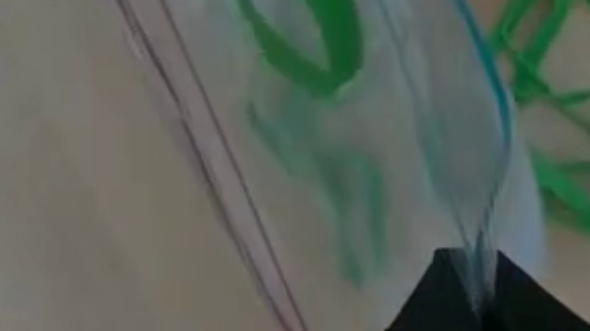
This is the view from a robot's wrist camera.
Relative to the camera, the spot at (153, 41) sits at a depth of 23cm.
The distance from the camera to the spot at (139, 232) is 23cm.
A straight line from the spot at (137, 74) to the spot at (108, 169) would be 3cm long.
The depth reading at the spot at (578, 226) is 20cm.
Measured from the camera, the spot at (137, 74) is 23cm away.
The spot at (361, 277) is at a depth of 21cm.
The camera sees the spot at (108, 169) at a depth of 23cm.
